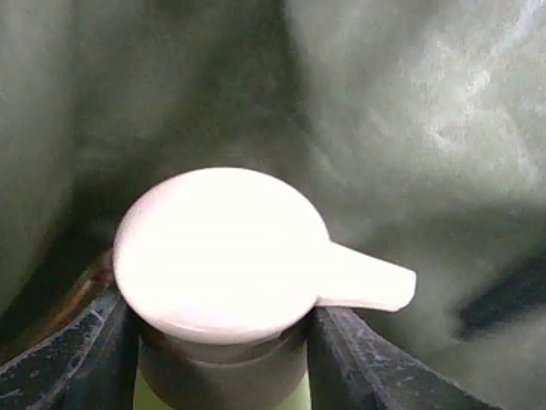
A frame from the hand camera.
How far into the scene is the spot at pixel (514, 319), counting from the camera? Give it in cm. Roughly 25.7 centimetres from the viewpoint.
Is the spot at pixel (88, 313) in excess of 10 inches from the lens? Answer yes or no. No.
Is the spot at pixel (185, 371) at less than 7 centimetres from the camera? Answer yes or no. No.
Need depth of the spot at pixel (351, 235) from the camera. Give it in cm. 28.5 centimetres from the camera.
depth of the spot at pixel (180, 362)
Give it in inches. 4.9 inches.
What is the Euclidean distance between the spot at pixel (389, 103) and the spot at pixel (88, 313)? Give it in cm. They're about 14.3 centimetres apart.
